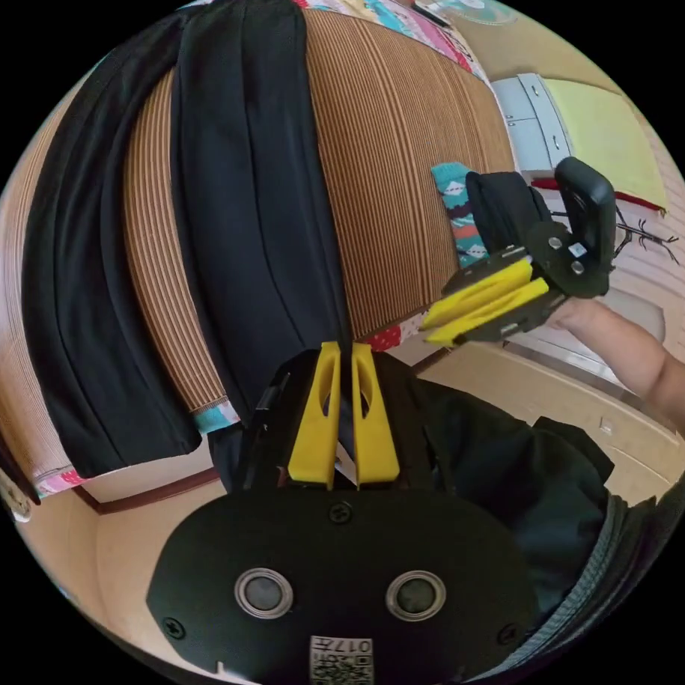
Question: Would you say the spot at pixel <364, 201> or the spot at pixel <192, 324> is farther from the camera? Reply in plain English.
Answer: I'd go with the spot at pixel <364, 201>.

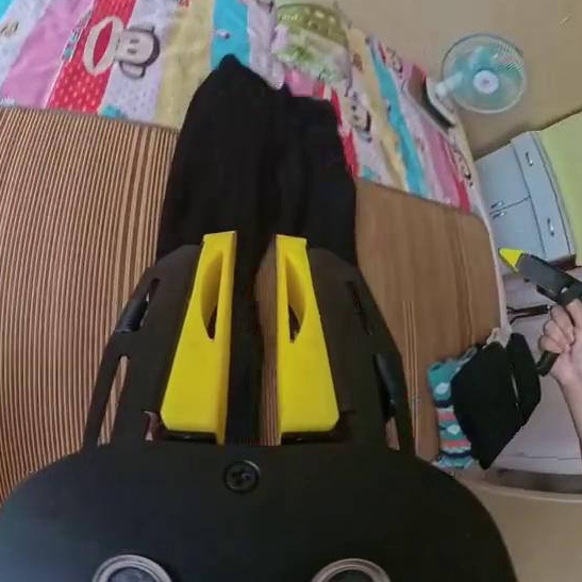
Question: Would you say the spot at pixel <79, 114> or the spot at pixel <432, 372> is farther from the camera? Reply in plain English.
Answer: I'd go with the spot at pixel <432, 372>.

